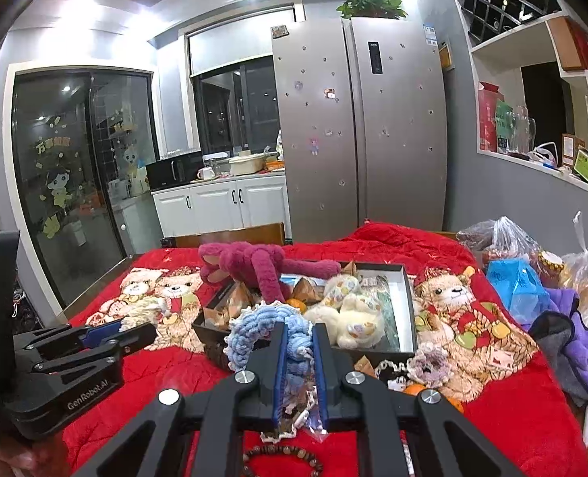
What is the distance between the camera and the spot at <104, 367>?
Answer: About 0.091m.
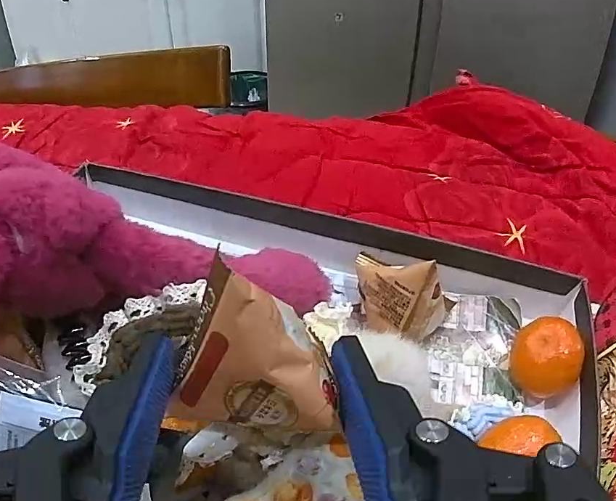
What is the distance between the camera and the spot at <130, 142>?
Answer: About 0.334m.
